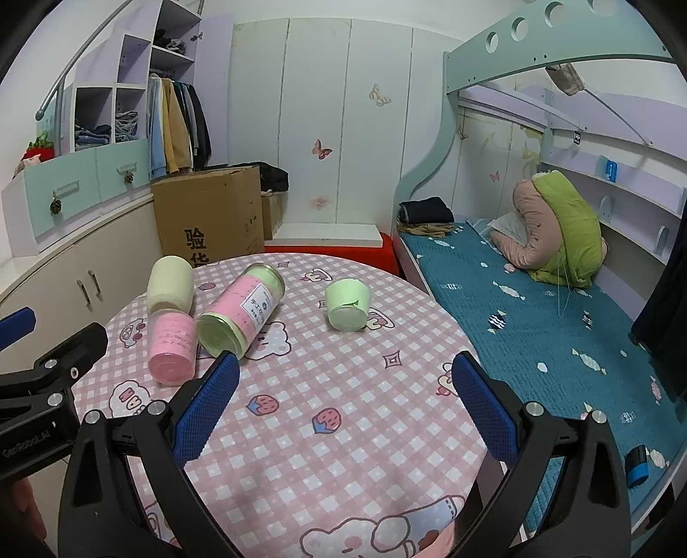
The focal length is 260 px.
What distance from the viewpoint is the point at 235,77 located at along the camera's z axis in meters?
1.212

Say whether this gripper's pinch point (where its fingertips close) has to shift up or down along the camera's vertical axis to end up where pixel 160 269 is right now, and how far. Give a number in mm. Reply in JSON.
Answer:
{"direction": "up", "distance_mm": 51}

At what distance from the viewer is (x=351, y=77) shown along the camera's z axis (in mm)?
1272

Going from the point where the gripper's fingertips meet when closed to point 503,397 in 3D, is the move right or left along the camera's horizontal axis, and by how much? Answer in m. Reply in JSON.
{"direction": "right", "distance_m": 0.052}

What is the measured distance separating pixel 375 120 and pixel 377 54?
46.7 centimetres

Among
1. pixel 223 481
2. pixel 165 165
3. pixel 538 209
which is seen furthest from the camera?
pixel 538 209

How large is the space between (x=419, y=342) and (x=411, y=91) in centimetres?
162.9

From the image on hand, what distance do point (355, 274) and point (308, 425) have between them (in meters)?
0.307

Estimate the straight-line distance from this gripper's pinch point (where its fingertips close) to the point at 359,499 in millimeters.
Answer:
142

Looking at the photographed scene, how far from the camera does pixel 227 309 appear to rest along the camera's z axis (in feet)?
0.886

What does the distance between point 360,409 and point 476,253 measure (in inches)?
52.39

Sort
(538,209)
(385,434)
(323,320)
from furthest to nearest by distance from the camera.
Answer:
(538,209) > (323,320) > (385,434)

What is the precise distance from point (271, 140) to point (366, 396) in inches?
64.21

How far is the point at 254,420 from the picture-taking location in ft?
0.724

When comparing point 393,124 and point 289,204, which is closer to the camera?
point 393,124

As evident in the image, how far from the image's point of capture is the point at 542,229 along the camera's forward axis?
3.388 ft

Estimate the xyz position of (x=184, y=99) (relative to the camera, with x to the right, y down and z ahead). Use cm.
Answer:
(-88.9, -100.9, 102.6)

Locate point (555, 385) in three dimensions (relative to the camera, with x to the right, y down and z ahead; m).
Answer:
(0.610, 0.306, 0.533)

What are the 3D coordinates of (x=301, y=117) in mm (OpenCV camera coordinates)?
(-256, -993, 1399)

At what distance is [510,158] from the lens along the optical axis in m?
1.479

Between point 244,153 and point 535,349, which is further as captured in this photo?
point 244,153

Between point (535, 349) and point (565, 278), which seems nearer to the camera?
point (535, 349)

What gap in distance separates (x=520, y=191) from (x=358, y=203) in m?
1.037

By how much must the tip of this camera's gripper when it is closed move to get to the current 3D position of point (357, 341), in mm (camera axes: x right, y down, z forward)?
(17, 42, 202)

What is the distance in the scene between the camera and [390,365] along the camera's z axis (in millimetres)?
293

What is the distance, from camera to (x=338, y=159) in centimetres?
154.3

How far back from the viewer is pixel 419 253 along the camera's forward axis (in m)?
1.284
